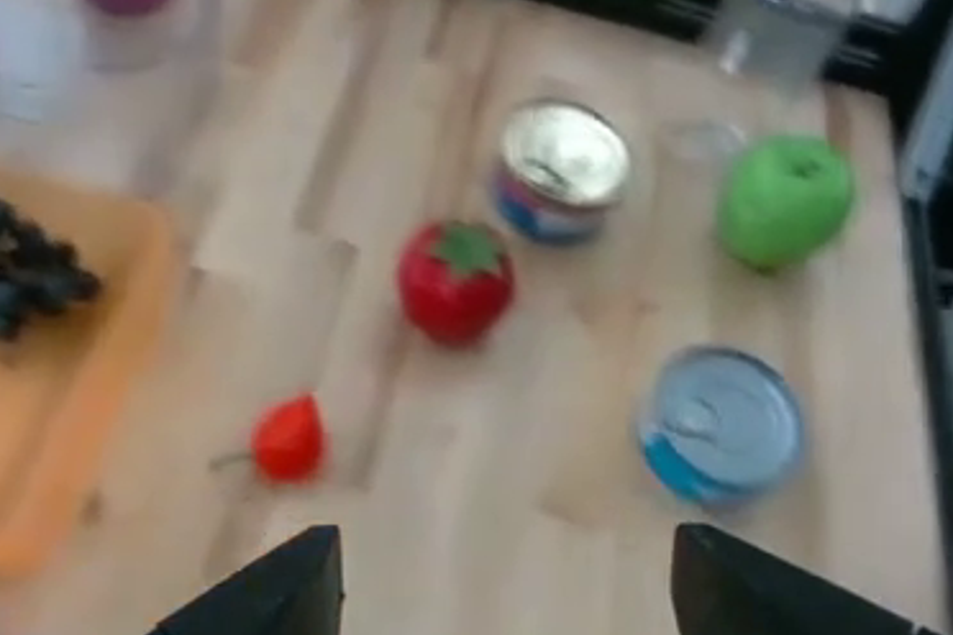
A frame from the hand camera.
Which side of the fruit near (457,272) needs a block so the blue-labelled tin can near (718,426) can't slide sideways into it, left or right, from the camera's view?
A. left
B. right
B
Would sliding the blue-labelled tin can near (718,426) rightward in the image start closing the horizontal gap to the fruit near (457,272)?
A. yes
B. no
B
